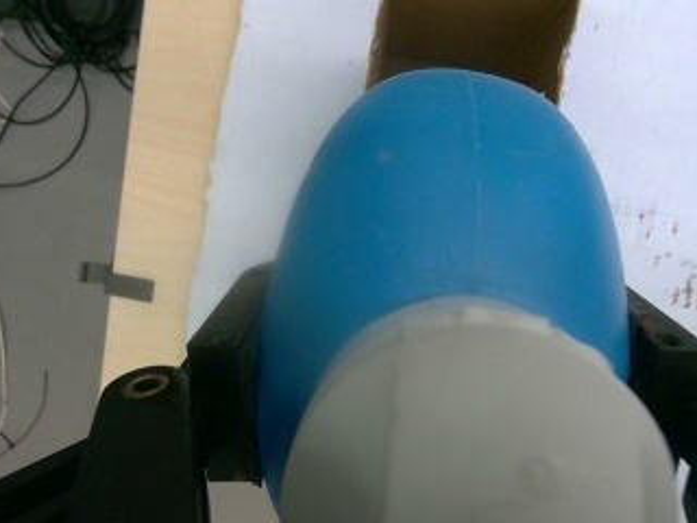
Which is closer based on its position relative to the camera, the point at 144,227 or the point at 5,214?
the point at 144,227

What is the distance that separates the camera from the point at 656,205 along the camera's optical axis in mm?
390

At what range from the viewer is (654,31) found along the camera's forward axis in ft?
1.23

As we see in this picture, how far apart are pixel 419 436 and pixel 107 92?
123.2cm

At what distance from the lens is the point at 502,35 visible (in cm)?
29.1

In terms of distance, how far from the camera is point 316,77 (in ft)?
1.32

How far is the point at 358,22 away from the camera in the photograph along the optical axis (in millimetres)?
397

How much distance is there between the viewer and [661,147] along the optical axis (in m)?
0.39

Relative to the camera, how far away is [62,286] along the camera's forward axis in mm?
1152

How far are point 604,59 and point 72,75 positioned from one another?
1.11 meters

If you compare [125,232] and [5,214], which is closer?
[125,232]

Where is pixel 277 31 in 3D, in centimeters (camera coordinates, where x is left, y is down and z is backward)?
(5.9, -19.5, -40.4)

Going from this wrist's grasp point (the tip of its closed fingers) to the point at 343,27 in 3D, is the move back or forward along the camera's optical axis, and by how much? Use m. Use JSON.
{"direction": "forward", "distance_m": 0.285}

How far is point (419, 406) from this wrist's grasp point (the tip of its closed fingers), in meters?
0.06

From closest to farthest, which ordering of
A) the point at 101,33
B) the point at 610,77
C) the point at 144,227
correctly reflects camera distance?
the point at 610,77 < the point at 144,227 < the point at 101,33

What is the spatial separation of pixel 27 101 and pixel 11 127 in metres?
0.07

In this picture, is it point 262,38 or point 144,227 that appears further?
point 144,227

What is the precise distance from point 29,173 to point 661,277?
4.128ft

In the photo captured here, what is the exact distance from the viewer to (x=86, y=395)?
3.847ft

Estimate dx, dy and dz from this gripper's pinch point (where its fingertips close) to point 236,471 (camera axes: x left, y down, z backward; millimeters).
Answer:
(34, 26, 36)

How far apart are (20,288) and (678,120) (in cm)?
132.4

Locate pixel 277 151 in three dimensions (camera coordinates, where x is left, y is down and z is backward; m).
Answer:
(0.060, -0.095, -0.413)

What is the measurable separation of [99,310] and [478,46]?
43.61 inches

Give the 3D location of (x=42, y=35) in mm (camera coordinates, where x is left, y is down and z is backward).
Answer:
(663, -490, -1060)

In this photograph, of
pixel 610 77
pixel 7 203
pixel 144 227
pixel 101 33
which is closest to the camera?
pixel 610 77

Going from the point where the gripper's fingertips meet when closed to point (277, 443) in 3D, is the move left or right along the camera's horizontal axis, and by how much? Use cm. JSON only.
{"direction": "left", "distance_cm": 2.7}

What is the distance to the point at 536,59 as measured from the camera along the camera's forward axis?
0.884 feet
